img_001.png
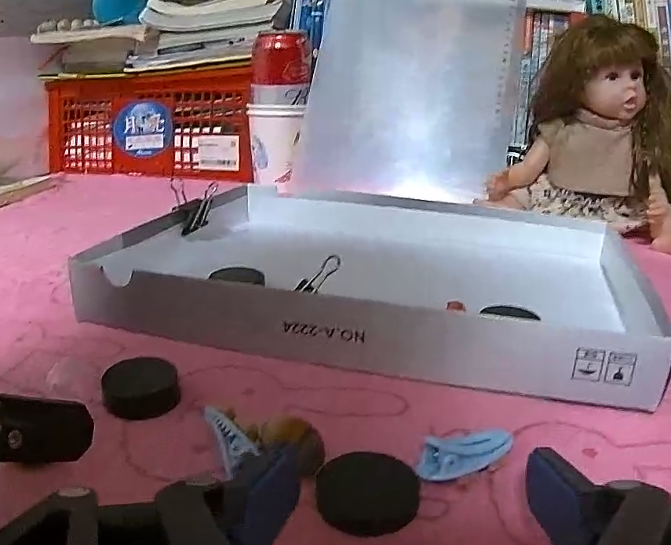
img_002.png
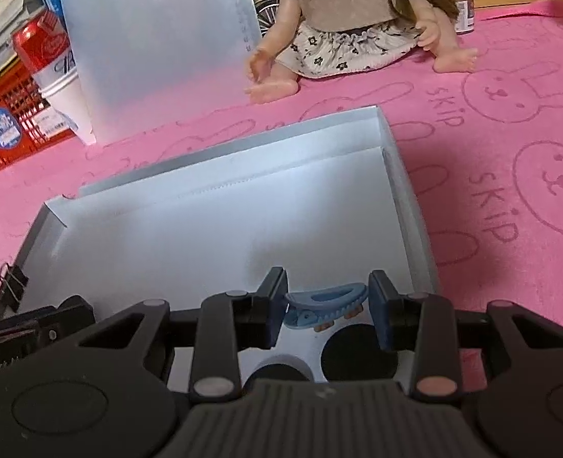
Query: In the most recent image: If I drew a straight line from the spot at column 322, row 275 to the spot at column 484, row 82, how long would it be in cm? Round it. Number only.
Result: 21
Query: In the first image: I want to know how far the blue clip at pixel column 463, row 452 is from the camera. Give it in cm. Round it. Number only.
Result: 18
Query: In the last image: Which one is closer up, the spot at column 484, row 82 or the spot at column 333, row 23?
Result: spot at column 484, row 82
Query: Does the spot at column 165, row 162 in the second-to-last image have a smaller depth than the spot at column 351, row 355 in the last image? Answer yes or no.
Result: No.
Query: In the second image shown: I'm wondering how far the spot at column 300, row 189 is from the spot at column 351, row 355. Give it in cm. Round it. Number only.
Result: 12
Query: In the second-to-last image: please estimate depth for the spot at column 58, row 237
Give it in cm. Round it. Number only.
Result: 47
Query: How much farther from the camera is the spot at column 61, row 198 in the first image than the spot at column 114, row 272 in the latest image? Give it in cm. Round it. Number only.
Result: 37
